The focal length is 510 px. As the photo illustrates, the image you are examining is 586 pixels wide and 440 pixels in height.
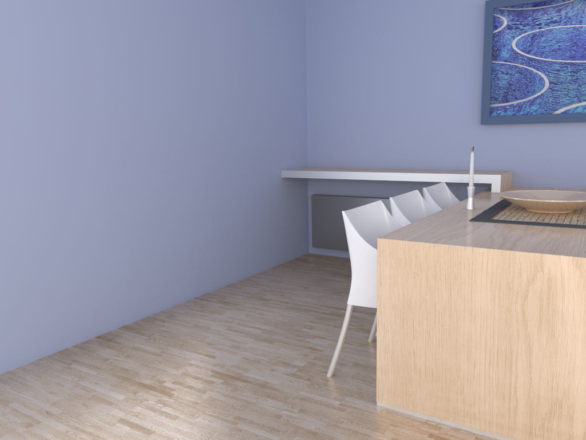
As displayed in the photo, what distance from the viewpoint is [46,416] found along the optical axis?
6.90ft

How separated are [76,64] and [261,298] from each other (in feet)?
6.22

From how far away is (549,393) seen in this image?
1.76 m

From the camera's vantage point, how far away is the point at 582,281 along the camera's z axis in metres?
1.66

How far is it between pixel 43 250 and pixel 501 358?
88.0 inches

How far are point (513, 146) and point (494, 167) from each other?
21 centimetres

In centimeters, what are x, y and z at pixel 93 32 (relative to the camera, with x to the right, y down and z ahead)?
(-110, -103, 281)

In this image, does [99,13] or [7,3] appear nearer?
[7,3]

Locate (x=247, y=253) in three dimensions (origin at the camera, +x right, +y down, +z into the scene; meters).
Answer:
(-0.37, 0.27, 4.14)

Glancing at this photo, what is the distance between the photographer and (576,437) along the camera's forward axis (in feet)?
5.70

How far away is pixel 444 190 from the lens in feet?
11.8

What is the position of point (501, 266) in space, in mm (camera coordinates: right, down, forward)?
(733, 162, 1789)

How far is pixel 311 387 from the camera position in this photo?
2.31 meters

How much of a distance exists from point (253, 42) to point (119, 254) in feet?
6.62

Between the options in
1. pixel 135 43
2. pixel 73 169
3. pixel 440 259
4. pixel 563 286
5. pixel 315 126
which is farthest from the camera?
pixel 315 126

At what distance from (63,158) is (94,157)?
0.64 feet

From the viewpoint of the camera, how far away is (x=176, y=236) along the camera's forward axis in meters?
3.45

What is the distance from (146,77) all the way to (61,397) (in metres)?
1.89

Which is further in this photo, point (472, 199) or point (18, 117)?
point (472, 199)

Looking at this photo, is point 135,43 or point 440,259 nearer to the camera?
point 440,259

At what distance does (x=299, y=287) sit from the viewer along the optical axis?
3.84m

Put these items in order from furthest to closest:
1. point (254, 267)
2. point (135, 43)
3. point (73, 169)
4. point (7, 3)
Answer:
point (254, 267), point (135, 43), point (73, 169), point (7, 3)

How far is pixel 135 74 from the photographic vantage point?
10.1 ft
